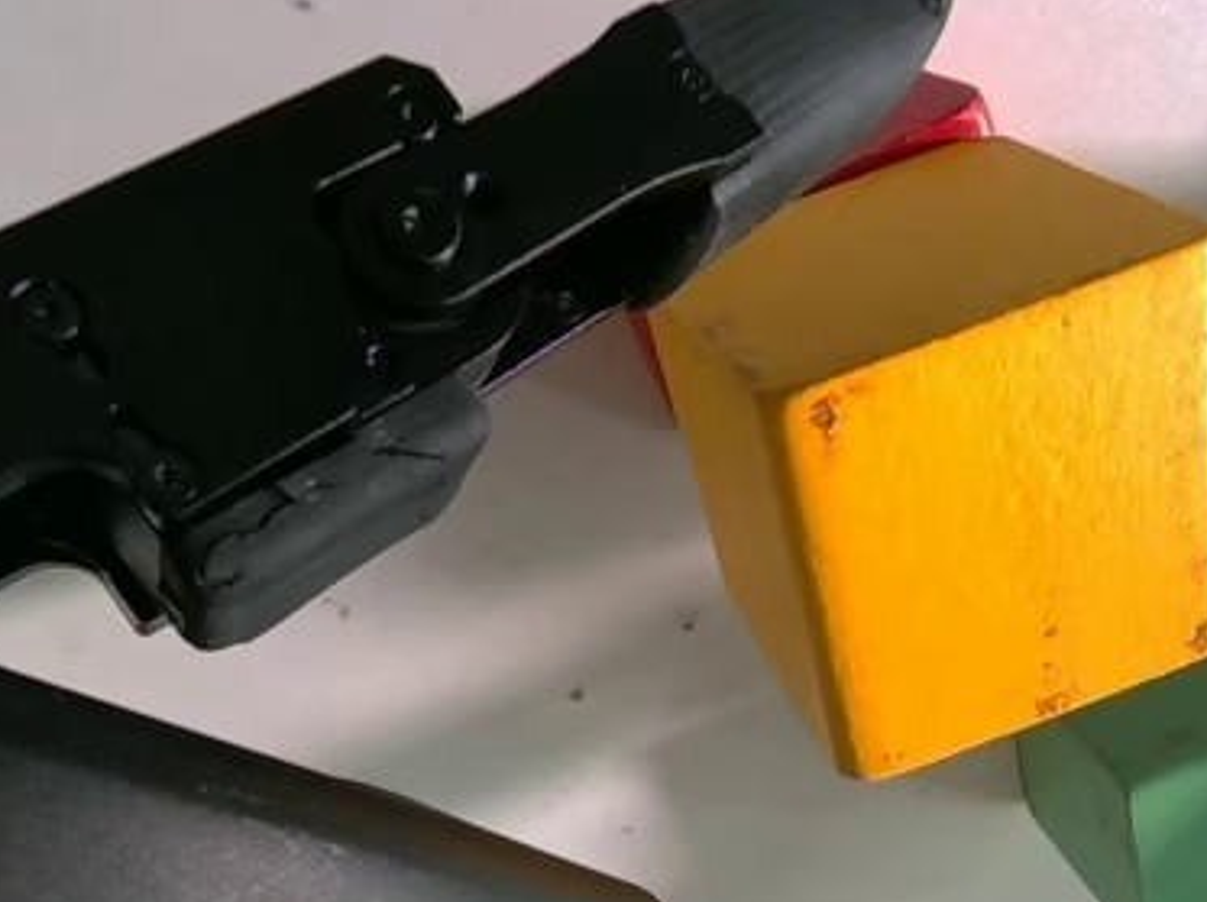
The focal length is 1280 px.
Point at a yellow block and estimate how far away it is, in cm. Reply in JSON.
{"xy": [949, 383], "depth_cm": 11.4}
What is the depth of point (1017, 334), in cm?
11.3
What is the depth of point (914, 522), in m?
0.119
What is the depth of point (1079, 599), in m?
0.128
